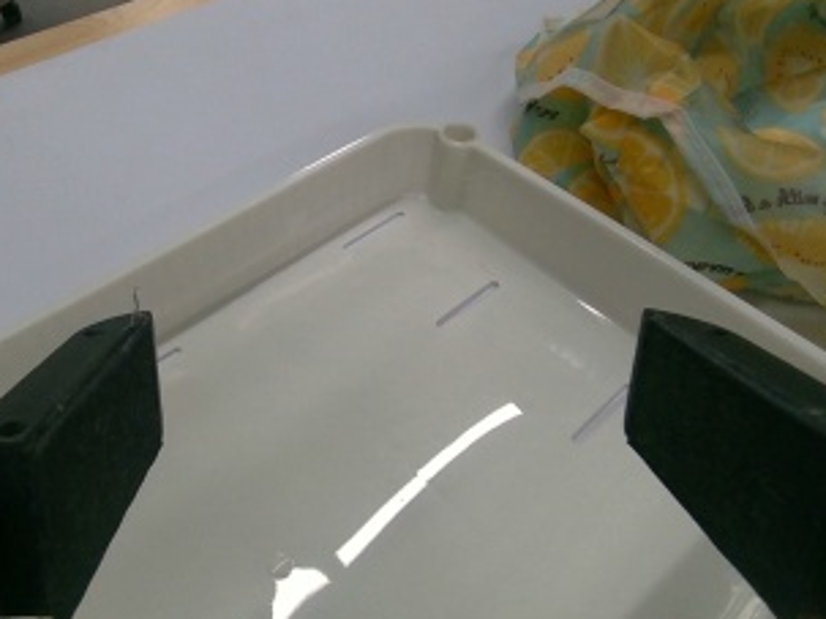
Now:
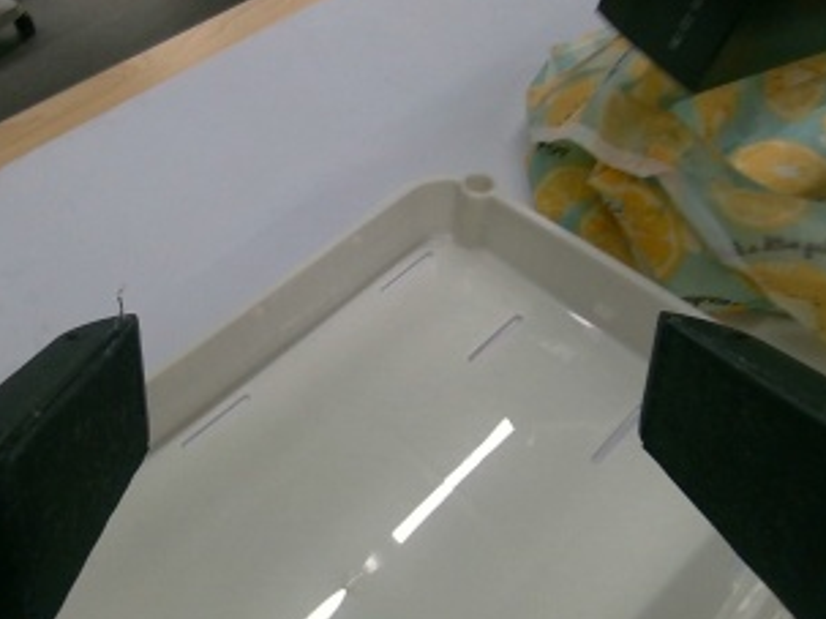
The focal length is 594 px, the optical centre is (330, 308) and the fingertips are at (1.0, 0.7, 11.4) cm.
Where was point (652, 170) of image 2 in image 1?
[656, 110]
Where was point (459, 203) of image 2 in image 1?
[437, 156]
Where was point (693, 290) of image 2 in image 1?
[694, 255]
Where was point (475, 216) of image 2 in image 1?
[454, 172]
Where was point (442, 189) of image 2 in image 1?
[419, 138]
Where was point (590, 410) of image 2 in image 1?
[570, 388]
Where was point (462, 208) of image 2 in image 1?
[439, 163]
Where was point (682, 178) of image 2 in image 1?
[689, 120]
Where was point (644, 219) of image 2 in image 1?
[643, 170]
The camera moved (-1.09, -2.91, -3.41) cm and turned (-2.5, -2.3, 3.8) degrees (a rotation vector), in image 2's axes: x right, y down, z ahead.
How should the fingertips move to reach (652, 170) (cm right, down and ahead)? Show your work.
In image 1: (656, 110)
Lens distortion: small
Corrected for the turn = (656, 110) rotated by (2.5, 2.3, -3.8) degrees = (678, 53)
Disparity in y = 53 - 170 = -117 px
Pixels from centre = 53 - 308 = -255 px
Depth = (focal length × move down - pixels from centre × move ahead) / disparity = (594 × (-2.91) - (-255) × (-3.41)) / (-117) = (-1728.54 - 869.55) / (-117) = -2598.09 / (-117) = 22.2 cm
Right of the camera ≈ 12.2 cm
Down from the camera ≈ -5.2 cm
From the fingertips = (right, down, depth) - fingertips = (12.2, -5.2, 22.2) - (1.0, 0.7, 11.4) = (11.2, -5.9, 10.8) cm
Between the fingers? no
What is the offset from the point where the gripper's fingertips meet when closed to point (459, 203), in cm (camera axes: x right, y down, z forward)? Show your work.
In image 1: (437, 156)
Lens distortion: small
Corrected for the turn = (437, 156) rotated by (2.5, 2.3, -3.8) degrees = (452, 119)
Disparity in y = 119 - 203 = -84 px
Pixels from centre = 119 - 308 = -189 px
Depth = (focal length × move down - pixels from centre × move ahead) / disparity = (594 × (-2.91) - (-189) × (-3.41)) / (-84) = (-1728.54 - 644.49) / (-84) = -2373.03 / (-84) = 28.3 cm
Right of the camera = (x - centre x) × depth / focal length = (459 - 330) × 28.3 / 594 = 6.1 cm
Down from the camera = (y - centre y) × depth / focal length = (203 - 308) × 28.3 / 594 = -5.0 cm
From the fingertips = (right, down, depth) - fingertips = (6.1, -5.0, 28.3) - (1.0, 0.7, 11.4) = (5.1, -5.7, 16.9) cm
Between the fingers? no
